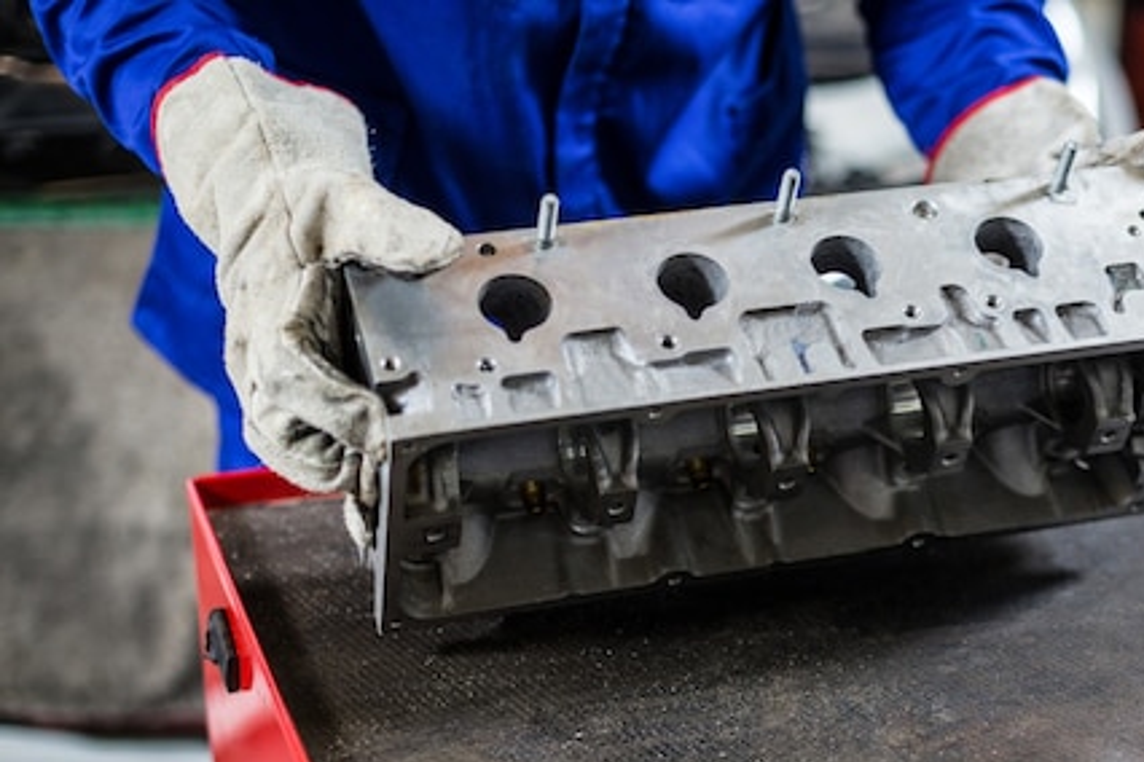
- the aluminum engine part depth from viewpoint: 147 centimetres
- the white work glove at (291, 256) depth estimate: 148 centimetres
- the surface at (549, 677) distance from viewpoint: 154 centimetres
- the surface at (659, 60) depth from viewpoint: 175 centimetres
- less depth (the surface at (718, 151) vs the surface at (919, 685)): The surface at (919, 685)
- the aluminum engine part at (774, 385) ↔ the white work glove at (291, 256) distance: 25 centimetres
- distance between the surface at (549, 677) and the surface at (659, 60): 42 centimetres
